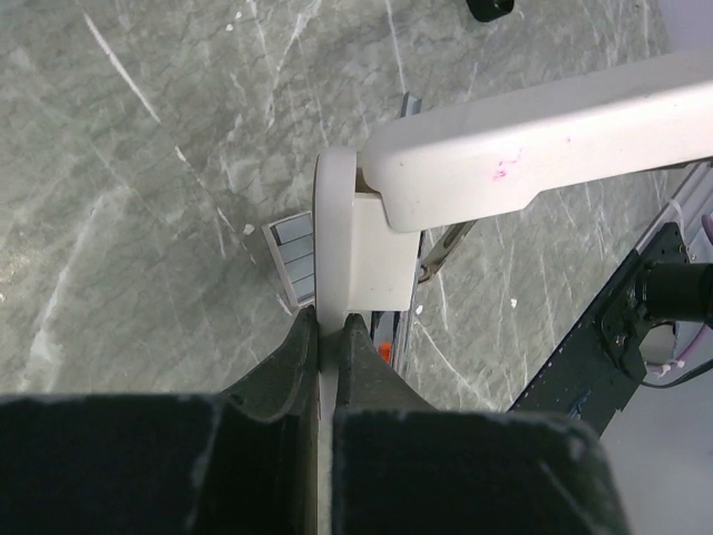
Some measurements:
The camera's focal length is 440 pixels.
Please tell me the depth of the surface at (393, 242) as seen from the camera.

4.6 in

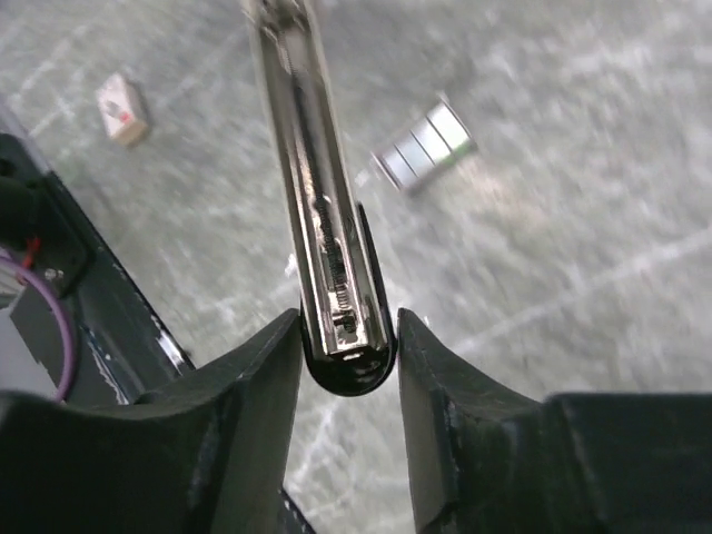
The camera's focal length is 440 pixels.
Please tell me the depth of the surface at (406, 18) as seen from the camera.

11.2 in

